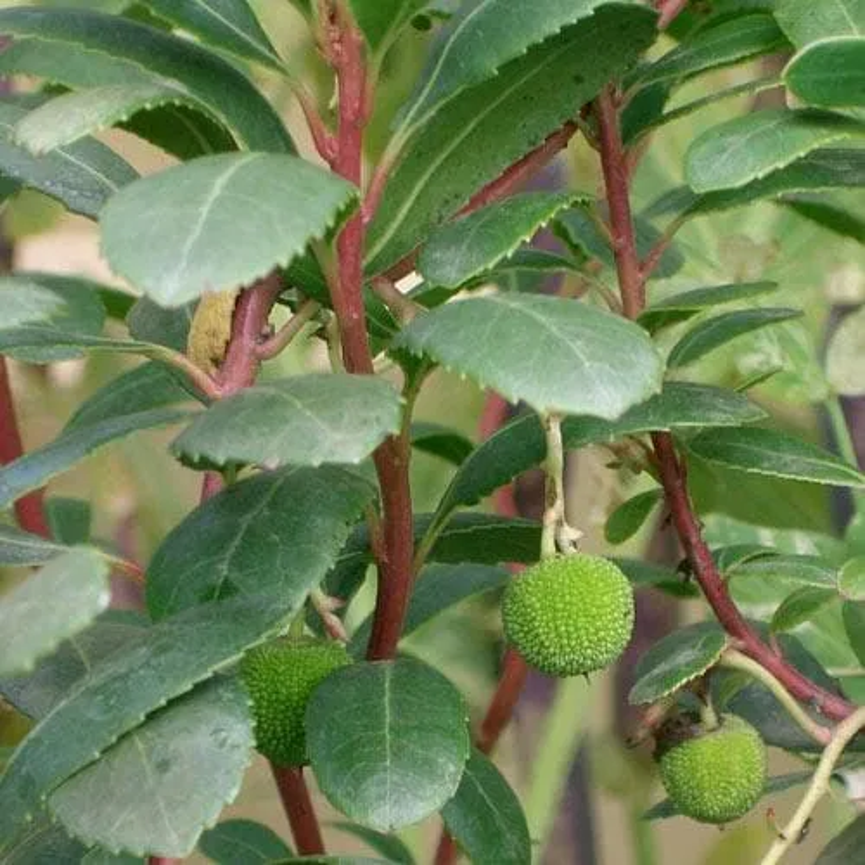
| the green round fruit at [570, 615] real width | 0.017 m |
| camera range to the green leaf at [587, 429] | 0.325 m |
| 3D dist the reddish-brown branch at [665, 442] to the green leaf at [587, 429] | 0.024 m |
